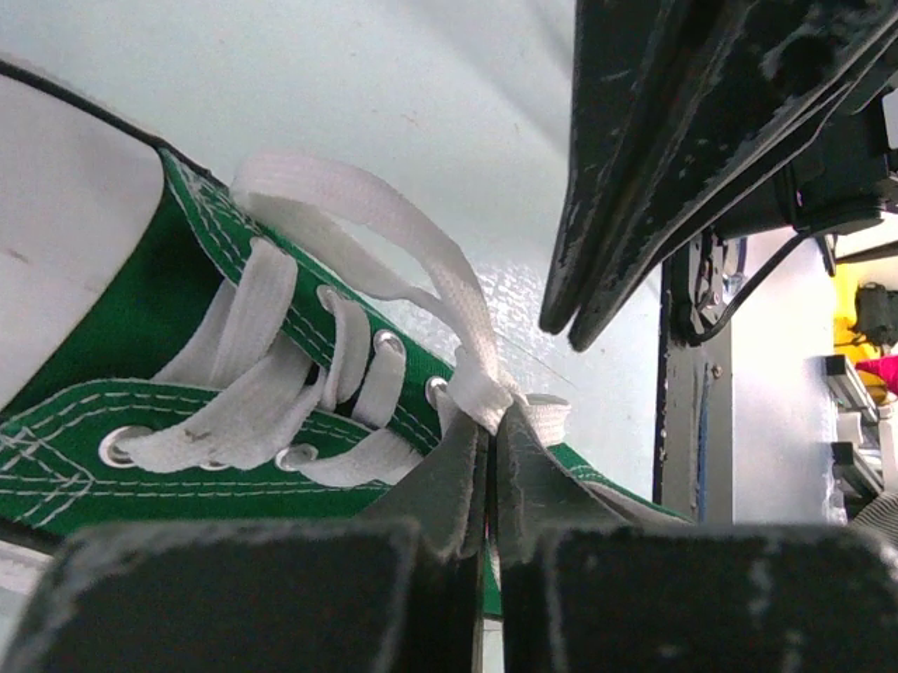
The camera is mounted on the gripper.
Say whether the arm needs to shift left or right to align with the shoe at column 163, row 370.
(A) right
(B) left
(B)
